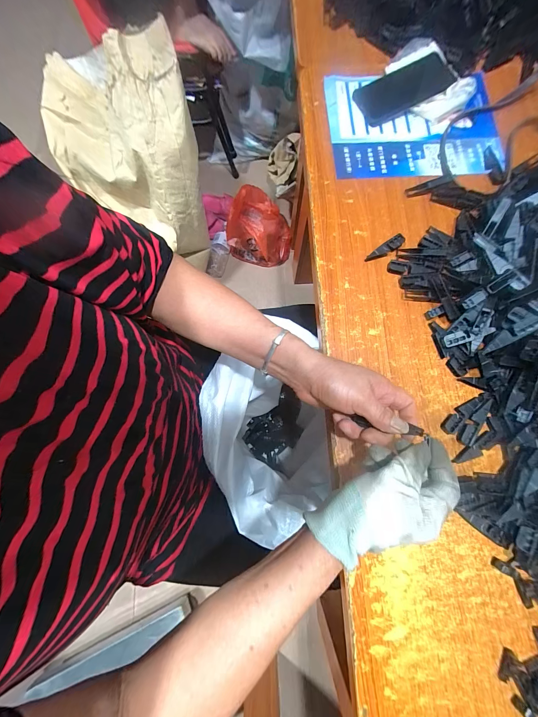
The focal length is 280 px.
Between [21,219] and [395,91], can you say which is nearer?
[21,219]

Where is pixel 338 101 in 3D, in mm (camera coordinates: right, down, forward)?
(118, -435, 468)

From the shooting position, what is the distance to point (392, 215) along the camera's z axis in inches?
17.02

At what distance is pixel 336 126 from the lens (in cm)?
48.5

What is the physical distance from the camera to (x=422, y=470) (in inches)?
10.12

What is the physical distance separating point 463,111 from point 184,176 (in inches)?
22.03

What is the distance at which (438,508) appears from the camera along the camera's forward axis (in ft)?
0.80

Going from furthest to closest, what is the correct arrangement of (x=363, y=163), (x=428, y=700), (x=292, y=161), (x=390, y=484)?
(x=292, y=161) → (x=363, y=163) → (x=428, y=700) → (x=390, y=484)

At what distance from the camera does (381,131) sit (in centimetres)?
46.6

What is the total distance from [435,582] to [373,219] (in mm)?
488

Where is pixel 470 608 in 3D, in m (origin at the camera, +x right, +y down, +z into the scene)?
(0.229, 0.284, 0.320)

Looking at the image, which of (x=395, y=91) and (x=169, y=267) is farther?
(x=395, y=91)

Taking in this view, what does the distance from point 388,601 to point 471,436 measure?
0.22 metres

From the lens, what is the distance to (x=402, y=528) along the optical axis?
23.3 cm

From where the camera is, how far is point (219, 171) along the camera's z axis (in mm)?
1134

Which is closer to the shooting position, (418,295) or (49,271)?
(49,271)

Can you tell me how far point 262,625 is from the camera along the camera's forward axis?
0.729 feet

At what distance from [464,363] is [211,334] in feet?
1.09

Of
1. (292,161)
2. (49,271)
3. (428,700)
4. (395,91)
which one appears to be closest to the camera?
(49,271)

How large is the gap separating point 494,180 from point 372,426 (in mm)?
469

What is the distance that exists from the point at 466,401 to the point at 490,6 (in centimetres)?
72.7

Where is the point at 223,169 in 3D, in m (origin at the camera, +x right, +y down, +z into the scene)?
(-0.183, -0.770, 1.135)

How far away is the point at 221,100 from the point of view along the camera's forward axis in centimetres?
95.7
